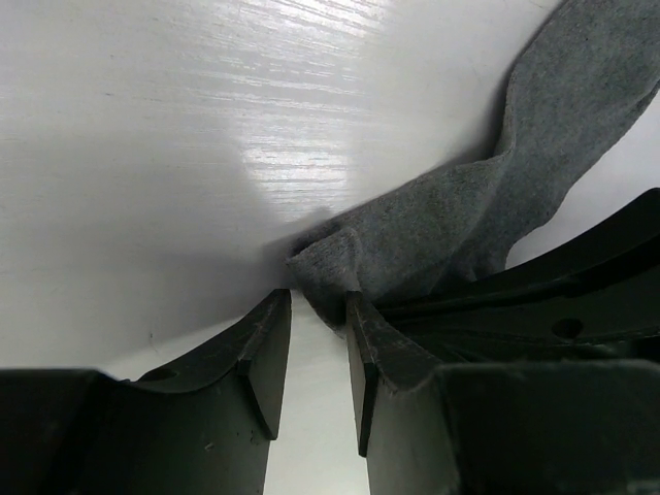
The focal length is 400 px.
depth of the spot at pixel (402, 85): 0.134 metres
estimated depth of the spot at pixel (53, 343): 0.120 metres
real distance the spot at pixel (322, 426) to the spot at pixel (53, 343): 0.140 metres
camera range to the spot at pixel (314, 53): 0.115 metres
the spot at pixel (161, 232) depth from viewpoint: 0.119 metres
the spot at pixel (623, 176) depth estimate: 0.236 metres
camera-to-spot at pixel (322, 426) distance: 0.215 metres
